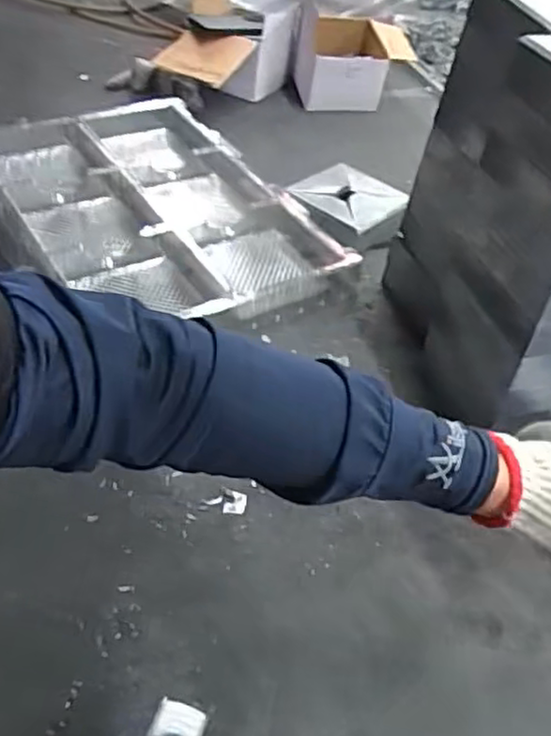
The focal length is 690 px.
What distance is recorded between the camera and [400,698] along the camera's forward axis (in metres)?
0.478

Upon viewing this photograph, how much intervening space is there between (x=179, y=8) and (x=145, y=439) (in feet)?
4.164

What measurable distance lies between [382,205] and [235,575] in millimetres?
546

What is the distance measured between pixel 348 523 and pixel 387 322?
0.285m

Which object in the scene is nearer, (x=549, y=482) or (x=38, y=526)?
(x=549, y=482)

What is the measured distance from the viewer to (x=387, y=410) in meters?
0.410

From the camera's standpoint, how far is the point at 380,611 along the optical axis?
525 millimetres

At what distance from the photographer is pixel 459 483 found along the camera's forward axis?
41.2cm

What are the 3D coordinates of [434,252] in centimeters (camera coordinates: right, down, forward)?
(16.3, -11.8, 69.6)

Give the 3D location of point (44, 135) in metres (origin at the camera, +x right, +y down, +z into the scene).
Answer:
(-0.325, -0.327, 0.968)

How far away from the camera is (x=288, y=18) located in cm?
112.2

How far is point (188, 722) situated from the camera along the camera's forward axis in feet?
1.231

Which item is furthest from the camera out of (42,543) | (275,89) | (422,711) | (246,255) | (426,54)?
(426,54)

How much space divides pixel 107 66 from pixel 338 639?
1.004 metres

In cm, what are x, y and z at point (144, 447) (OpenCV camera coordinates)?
(-7.2, 4.4, 38.4)

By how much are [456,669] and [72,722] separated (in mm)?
263

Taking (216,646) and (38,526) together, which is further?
(38,526)

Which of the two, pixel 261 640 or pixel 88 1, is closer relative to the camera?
pixel 261 640

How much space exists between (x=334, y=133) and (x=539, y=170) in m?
0.689

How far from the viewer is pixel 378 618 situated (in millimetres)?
521

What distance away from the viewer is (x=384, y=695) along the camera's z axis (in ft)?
1.574

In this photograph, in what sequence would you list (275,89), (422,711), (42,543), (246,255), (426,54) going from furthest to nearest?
(426,54), (275,89), (246,255), (42,543), (422,711)

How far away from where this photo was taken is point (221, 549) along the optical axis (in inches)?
21.84
